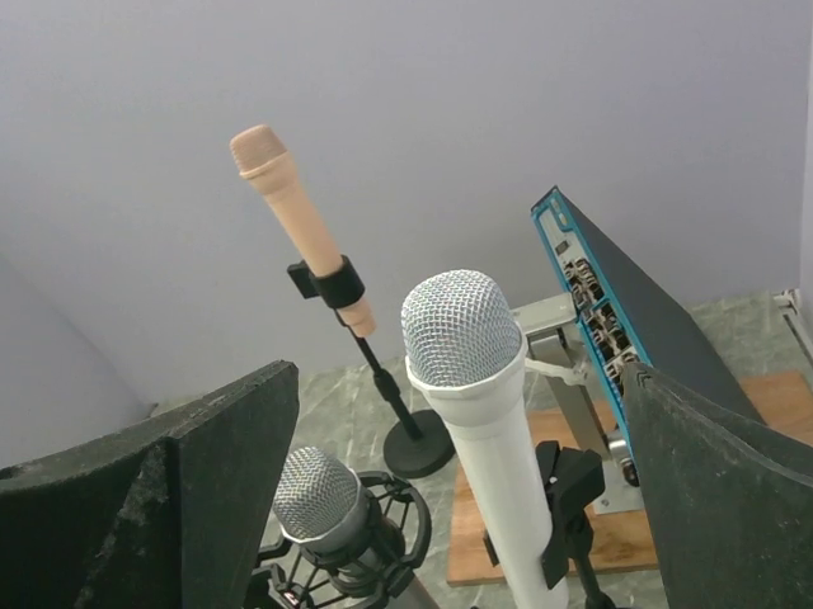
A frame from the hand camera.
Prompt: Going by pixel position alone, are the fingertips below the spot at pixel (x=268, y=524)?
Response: No

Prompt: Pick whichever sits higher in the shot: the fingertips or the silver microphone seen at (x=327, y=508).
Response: The fingertips

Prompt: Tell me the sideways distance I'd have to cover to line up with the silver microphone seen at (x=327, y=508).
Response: Left: 3.0 inches

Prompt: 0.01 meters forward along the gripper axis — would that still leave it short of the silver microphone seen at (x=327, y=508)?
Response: Yes

